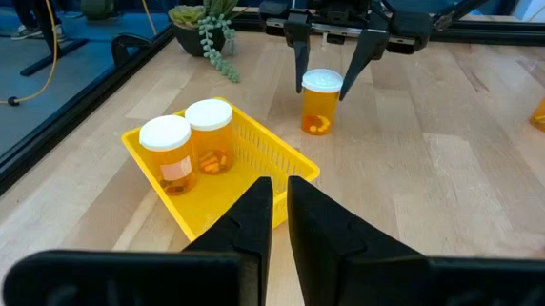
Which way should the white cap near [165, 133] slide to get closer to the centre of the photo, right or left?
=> right
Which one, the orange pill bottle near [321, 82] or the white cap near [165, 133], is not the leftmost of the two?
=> the orange pill bottle
